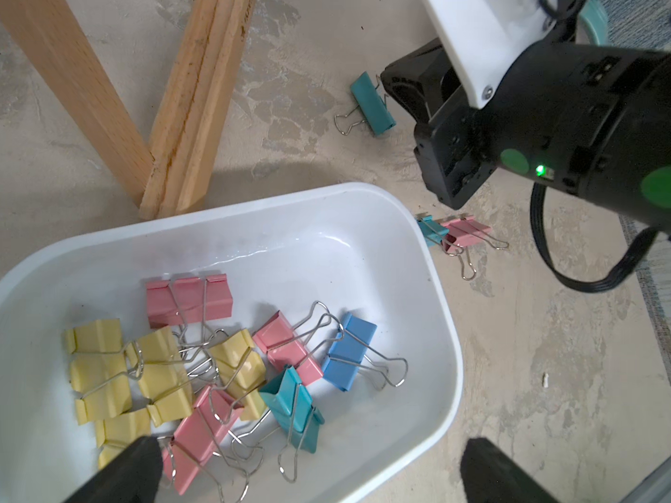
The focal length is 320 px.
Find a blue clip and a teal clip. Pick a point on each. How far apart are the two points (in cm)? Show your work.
Blue clip: at (345, 357), depth ≈ 23.8 cm
Teal clip: at (373, 106), depth ≈ 29.4 cm
Offset in the image plane ≈ 20.5 cm
Depth offset = 29.4 - 23.8 = 5.6 cm
Distance = sqrt(offset in the image plane^2 + depth offset^2) = sqrt(20.5^2 + 5.6^2) = 21.3 cm
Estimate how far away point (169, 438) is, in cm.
19.4
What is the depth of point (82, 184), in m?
0.202
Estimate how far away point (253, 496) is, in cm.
19.9
